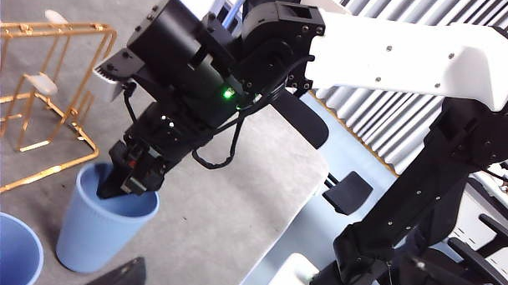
Q: Please say if the held cup is on the left or right of the tool.
A. left
B. right
A: A
Q: what's the forward distance to the held cup from the fingertips along the gripper's axis
A. 216 millimetres
B. 117 millimetres
A: A
